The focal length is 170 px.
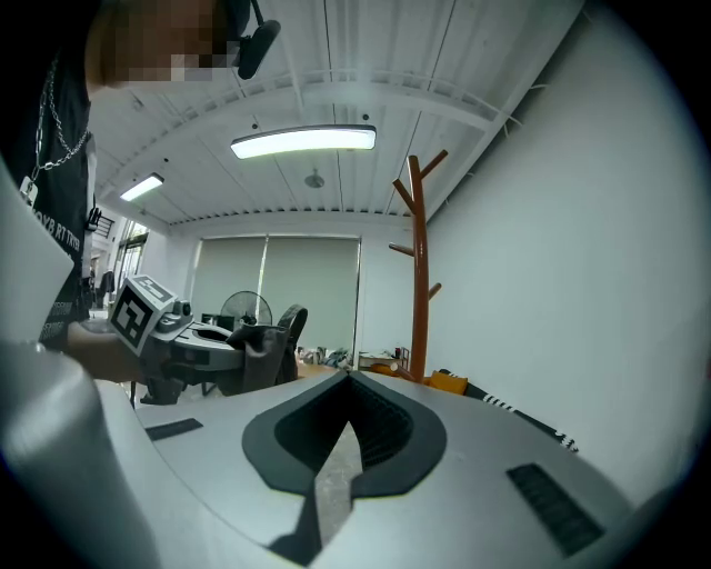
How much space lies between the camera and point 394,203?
7.703 feet

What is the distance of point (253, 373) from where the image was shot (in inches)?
6.86

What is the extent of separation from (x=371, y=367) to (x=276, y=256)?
2381 millimetres

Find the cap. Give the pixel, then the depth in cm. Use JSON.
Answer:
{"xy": [258, 347], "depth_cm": 18.6}

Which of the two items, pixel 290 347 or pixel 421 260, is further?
pixel 421 260

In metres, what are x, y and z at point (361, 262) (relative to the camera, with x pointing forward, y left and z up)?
(2.623, -0.097, 0.372)

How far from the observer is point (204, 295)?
103.43 inches

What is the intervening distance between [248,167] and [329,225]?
1.479m

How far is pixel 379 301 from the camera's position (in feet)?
8.262

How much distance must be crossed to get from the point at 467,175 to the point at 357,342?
2.592 meters

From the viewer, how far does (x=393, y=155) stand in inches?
58.39

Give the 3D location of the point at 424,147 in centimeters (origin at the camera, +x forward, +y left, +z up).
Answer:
(133.1, -69.7, 139.8)

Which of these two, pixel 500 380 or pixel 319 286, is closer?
pixel 500 380

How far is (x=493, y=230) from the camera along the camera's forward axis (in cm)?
116.2

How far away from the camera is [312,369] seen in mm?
2142

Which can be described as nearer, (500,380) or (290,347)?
(290,347)

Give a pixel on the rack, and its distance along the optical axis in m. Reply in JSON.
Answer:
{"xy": [419, 277], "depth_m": 0.356}

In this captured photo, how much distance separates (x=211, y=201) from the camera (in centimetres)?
210.0

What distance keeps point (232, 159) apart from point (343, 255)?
2053 millimetres
